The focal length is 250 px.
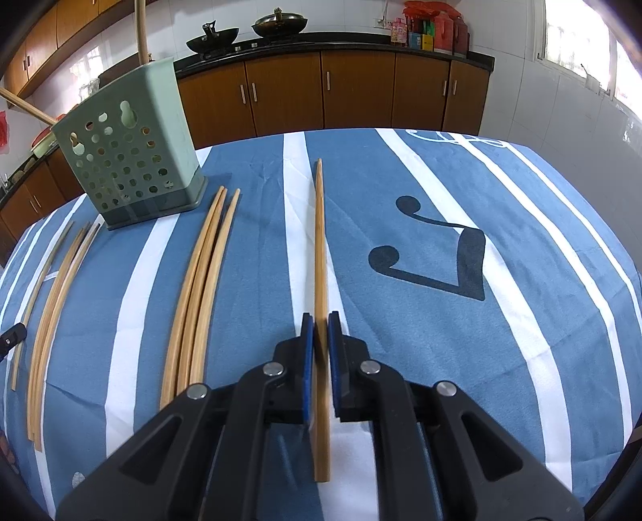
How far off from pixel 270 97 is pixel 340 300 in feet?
4.124

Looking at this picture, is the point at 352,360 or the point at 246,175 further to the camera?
the point at 246,175

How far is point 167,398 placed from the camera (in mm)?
96

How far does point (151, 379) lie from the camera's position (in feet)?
0.347

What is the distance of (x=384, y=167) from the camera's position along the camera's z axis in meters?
0.237

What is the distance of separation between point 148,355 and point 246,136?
1.309 meters

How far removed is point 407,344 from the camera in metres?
0.119

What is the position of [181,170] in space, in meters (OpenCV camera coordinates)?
(-0.119, -0.078, 0.178)

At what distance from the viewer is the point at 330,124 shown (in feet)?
3.976

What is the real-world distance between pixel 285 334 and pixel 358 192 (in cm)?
13.7

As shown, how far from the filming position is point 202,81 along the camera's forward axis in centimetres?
86.4

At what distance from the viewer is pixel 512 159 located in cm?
28.1

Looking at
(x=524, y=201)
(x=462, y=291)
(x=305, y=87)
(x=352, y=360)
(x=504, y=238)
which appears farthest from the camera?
(x=305, y=87)

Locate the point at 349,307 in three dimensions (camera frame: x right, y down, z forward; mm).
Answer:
(16, 25, 135)

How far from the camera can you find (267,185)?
219mm

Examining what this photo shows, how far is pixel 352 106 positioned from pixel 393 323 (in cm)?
135.1

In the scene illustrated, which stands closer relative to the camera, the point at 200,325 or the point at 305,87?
the point at 200,325
